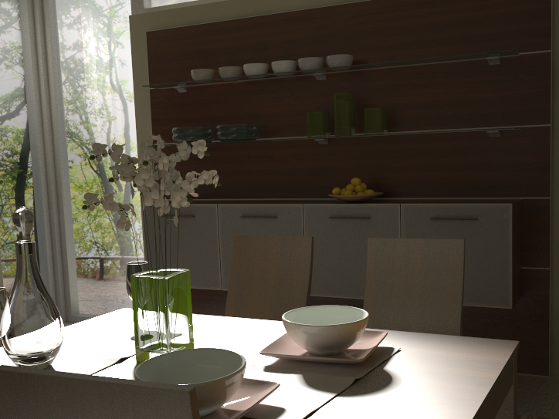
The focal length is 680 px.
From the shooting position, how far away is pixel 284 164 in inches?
180

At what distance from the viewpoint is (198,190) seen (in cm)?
493

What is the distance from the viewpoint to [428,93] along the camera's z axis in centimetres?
409

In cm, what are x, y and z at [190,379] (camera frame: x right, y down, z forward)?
(-20, 38, 152)

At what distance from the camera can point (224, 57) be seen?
4729 millimetres

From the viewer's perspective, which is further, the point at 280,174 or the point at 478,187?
the point at 280,174

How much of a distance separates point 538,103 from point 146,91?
2.77 m

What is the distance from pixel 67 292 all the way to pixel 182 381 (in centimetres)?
458

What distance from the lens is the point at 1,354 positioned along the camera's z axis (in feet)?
6.50

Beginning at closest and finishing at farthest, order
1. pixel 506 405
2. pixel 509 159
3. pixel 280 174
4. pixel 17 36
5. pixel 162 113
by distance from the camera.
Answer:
pixel 506 405 < pixel 509 159 < pixel 280 174 < pixel 162 113 < pixel 17 36

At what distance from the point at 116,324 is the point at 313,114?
2.29 metres

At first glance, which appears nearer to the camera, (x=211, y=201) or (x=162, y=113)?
(x=211, y=201)

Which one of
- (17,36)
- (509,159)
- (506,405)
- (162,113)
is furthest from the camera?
(17,36)

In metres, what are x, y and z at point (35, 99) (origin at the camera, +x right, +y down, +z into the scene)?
(-1.96, -0.88, 5.64)

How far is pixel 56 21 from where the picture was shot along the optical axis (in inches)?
221

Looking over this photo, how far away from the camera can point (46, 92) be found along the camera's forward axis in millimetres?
5673

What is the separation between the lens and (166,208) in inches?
67.5

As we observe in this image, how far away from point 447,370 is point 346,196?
7.88ft

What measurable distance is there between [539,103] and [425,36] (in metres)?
0.77

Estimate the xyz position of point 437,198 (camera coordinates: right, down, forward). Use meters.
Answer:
(0.96, -0.07, 4.12)

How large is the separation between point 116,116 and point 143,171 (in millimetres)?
3909

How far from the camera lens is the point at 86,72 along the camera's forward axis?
18.1 ft

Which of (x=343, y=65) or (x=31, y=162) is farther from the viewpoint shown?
(x=31, y=162)
